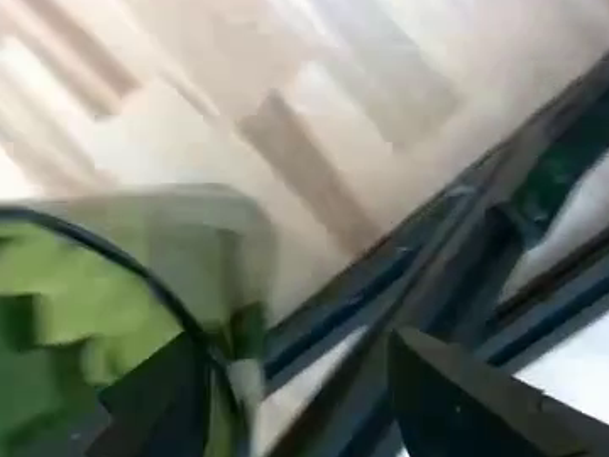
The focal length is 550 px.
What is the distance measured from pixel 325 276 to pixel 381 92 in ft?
0.267

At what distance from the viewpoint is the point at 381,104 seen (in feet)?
0.751

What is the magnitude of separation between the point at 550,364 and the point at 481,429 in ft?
0.622

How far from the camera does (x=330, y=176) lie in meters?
0.238

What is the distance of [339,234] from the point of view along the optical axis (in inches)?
9.55

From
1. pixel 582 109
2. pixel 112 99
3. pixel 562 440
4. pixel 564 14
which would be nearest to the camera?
pixel 562 440

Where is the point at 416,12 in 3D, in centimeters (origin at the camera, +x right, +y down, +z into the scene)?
(4.3, -8.3, 22.0)

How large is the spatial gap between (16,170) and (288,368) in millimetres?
161

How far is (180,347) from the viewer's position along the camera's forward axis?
9.1 centimetres

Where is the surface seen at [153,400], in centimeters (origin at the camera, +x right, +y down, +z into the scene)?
(-2.0, 2.3, 7.0)

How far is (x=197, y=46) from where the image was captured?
0.233 metres

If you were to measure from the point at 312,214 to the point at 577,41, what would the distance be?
0.119m

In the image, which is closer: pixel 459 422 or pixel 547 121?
pixel 459 422

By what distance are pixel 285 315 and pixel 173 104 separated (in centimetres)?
10.7

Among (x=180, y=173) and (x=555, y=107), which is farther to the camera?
(x=180, y=173)

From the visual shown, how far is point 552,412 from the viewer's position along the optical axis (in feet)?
0.235

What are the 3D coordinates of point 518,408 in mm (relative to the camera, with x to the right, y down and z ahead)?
(27, 23, 72)

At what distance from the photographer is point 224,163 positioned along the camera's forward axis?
0.795ft

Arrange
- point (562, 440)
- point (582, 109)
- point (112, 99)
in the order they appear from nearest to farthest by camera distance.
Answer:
point (562, 440) → point (582, 109) → point (112, 99)

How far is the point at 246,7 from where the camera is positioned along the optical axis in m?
0.228

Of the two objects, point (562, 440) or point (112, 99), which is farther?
point (112, 99)

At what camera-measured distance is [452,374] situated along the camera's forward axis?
0.274ft

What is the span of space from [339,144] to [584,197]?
3.87 inches
